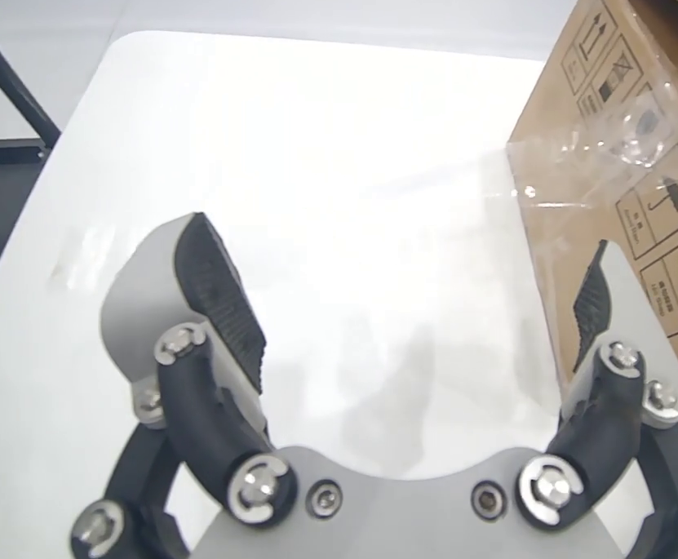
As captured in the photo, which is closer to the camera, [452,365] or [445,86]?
[452,365]

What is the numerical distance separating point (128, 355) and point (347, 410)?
177mm

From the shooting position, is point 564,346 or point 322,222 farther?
point 322,222

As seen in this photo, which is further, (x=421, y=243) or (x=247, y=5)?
(x=247, y=5)

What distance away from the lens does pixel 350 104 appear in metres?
0.347

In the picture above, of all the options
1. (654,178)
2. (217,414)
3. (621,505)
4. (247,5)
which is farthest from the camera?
(247,5)

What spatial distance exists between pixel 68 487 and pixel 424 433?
0.638 feet

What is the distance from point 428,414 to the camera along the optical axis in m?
0.245

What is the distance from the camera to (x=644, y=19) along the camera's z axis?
15.2 centimetres

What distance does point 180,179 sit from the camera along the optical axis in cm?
31.4

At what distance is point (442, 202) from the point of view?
1.000 ft

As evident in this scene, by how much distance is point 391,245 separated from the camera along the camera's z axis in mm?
291

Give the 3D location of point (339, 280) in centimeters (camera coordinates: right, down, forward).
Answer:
(0.1, 0.0, 28.1)

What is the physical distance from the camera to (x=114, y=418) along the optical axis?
0.250m

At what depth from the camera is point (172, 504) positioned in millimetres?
233

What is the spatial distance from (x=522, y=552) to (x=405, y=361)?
208mm

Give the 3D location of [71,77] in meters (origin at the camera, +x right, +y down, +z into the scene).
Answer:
(-0.799, -0.596, 1.185)

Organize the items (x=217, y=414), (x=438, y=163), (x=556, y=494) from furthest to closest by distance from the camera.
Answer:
(x=438, y=163) > (x=217, y=414) > (x=556, y=494)

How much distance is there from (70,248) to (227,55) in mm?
222

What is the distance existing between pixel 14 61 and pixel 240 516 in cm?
165.8

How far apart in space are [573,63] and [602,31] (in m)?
0.033

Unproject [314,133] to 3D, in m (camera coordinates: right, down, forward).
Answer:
(-0.022, -0.127, 0.333)

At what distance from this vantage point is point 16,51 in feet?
4.042
